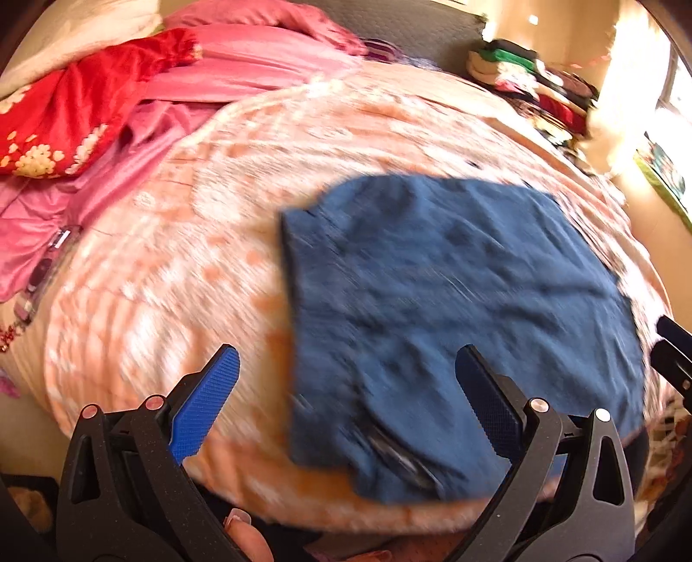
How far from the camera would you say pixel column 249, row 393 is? 152 mm
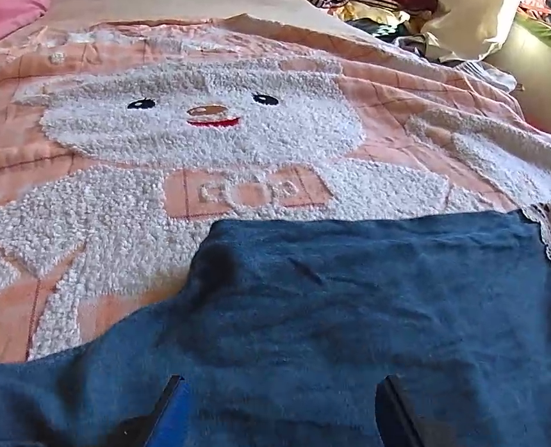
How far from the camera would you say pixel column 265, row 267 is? 168 mm
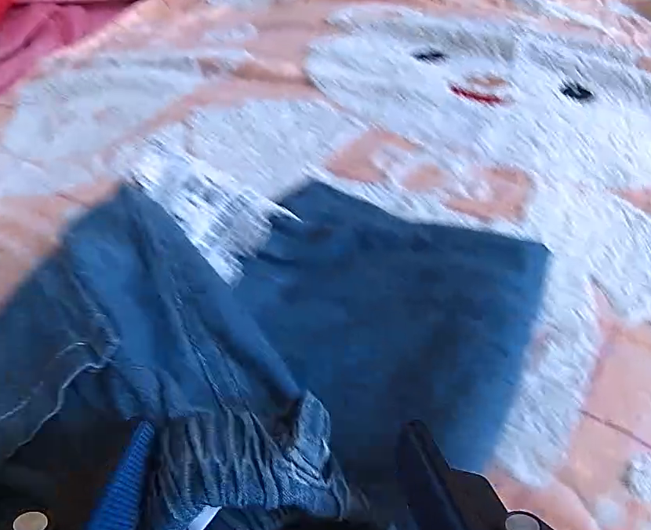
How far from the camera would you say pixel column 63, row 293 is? 148 mm
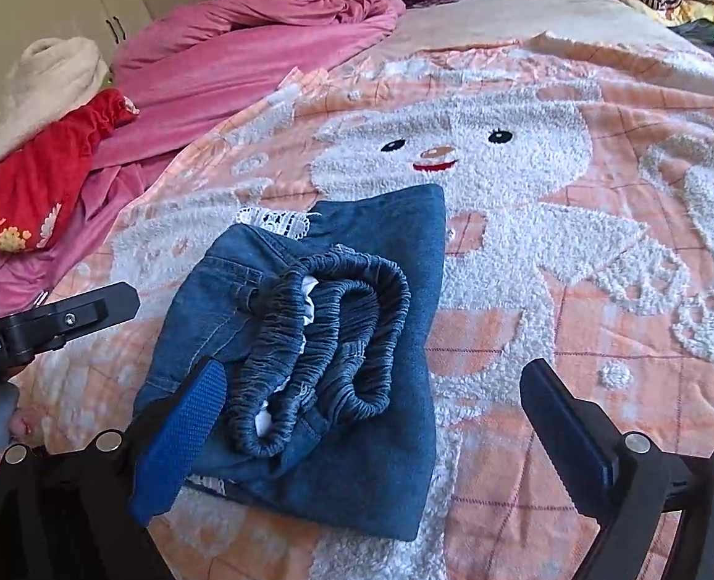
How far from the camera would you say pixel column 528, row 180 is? 275 mm
